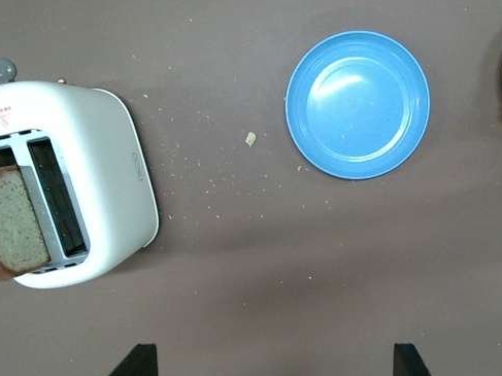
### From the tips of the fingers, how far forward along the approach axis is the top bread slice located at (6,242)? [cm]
21.3 cm.

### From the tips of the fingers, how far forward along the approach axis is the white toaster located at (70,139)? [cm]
25.5 cm.

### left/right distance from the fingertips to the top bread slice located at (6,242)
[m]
Left 0.271 m.

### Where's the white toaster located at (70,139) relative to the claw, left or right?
Left.

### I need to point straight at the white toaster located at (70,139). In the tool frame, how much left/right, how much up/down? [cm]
Left 22.9 cm, up 10.4 cm.

